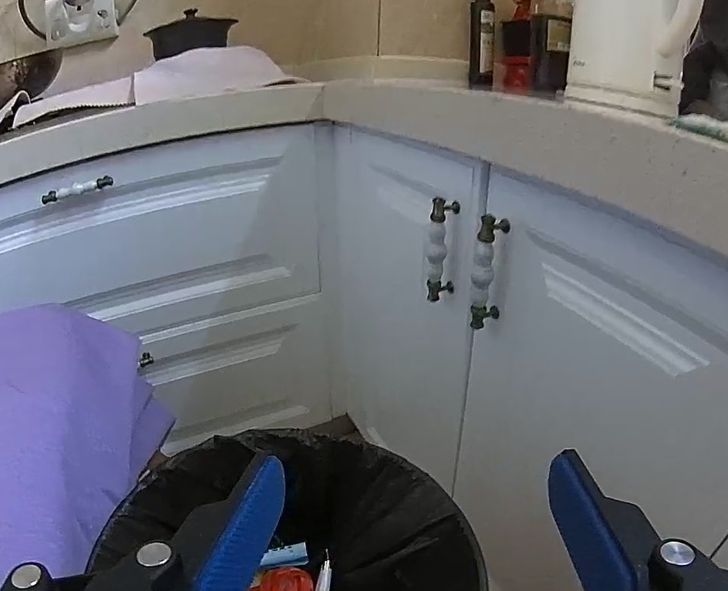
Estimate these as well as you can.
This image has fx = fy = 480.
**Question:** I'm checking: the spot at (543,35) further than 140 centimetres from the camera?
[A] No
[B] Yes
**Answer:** A

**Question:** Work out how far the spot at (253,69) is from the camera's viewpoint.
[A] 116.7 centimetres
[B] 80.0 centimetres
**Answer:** B

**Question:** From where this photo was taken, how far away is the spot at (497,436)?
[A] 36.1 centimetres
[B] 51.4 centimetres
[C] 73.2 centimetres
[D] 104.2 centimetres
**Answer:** B

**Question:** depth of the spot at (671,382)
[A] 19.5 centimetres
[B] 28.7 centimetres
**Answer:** B

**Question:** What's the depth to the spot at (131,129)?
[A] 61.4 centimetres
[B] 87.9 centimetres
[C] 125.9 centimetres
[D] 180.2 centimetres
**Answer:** A

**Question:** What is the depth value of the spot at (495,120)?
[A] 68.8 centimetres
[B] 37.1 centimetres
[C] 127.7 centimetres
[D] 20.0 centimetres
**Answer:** B

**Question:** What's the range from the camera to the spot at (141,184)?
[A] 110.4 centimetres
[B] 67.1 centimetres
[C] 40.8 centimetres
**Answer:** B

